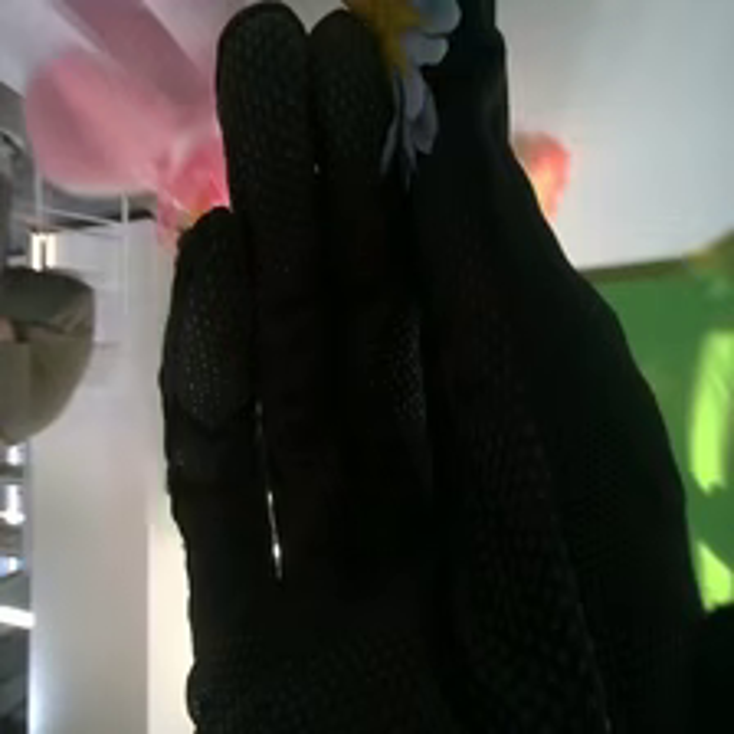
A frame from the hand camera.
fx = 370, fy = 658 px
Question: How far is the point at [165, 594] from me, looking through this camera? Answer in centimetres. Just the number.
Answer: 257.0

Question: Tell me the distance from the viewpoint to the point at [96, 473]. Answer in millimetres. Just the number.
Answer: 2574

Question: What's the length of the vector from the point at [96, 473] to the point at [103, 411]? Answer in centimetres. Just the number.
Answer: 25.0

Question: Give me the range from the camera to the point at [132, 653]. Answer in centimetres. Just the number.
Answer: 254.0

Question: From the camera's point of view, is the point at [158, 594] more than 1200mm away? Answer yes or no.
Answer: yes

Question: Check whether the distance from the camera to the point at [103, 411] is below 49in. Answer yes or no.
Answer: no

